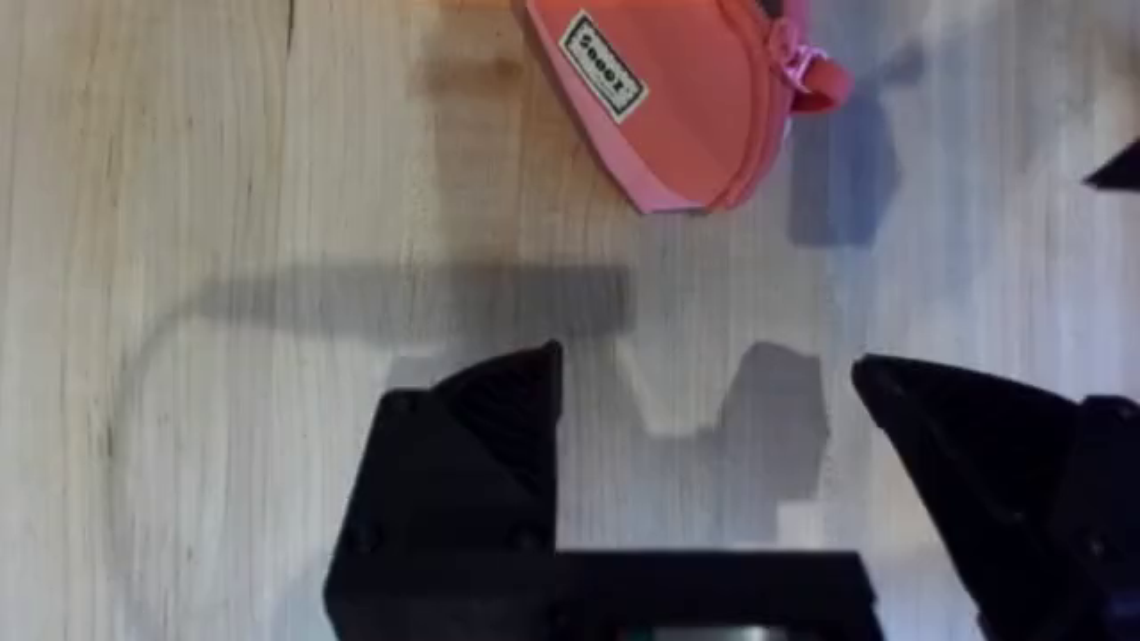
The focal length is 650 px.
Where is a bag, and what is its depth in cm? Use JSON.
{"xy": [686, 73], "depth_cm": 21.3}
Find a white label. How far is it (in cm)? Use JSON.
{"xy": [615, 86], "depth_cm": 23.7}
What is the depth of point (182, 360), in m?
0.240
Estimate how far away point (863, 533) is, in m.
0.280
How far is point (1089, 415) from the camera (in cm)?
17.0
